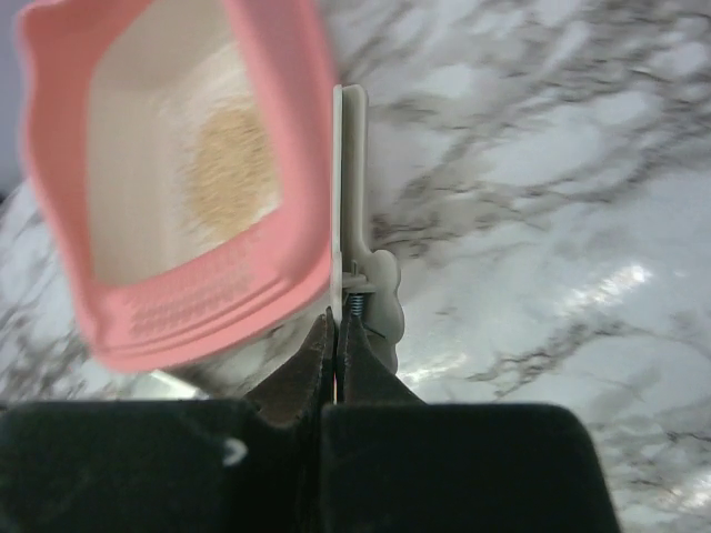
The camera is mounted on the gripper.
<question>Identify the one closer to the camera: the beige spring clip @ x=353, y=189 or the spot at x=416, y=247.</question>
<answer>The beige spring clip @ x=353, y=189.</answer>
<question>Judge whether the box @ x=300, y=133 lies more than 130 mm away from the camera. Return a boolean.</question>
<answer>True</answer>
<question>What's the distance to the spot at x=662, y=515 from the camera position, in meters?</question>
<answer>0.239 m.</answer>
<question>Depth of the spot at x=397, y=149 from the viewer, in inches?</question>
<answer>14.1 in.</answer>
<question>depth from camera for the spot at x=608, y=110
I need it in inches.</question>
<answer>11.3 in.</answer>
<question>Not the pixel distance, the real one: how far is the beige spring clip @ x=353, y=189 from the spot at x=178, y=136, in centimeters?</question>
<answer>41.4 cm.</answer>
